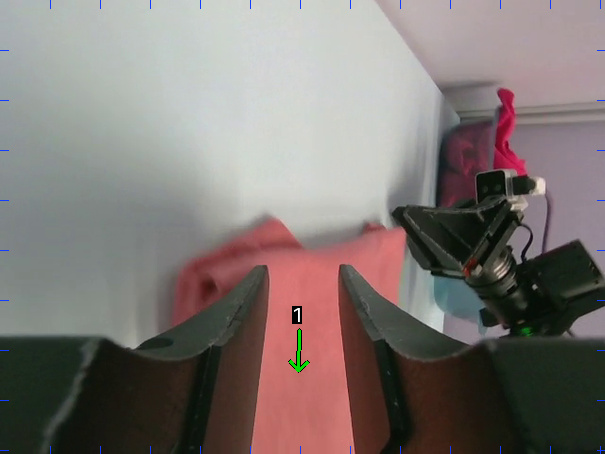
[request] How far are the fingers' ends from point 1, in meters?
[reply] 0.086
